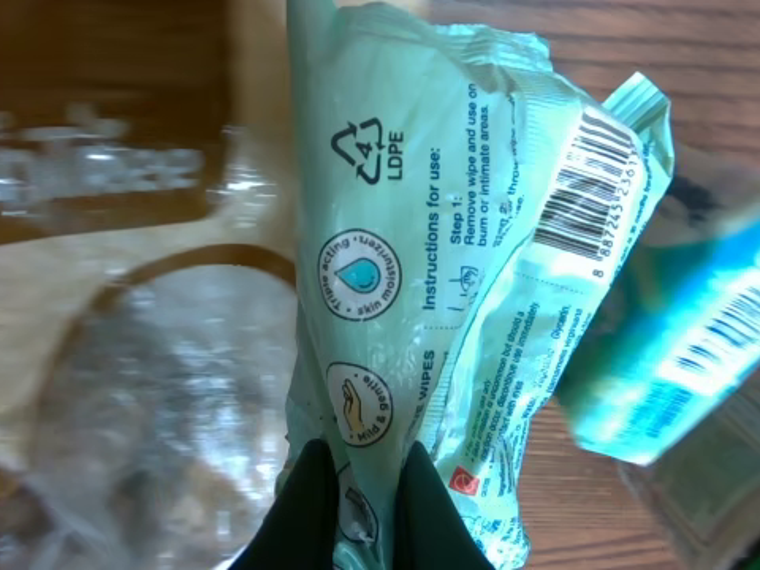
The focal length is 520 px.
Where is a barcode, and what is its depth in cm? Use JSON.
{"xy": [581, 212], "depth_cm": 9.1}
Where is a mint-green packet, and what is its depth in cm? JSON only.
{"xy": [482, 181], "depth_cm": 7.5}
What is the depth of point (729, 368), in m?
0.121
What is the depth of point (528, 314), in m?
0.095
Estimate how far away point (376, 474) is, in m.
0.077
